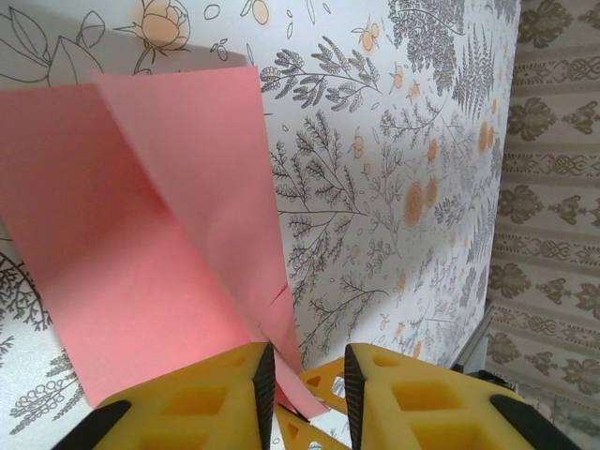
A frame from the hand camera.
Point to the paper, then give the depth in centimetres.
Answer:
x=142, y=235, 12 centimeters
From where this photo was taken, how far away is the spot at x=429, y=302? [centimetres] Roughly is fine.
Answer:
39 centimeters
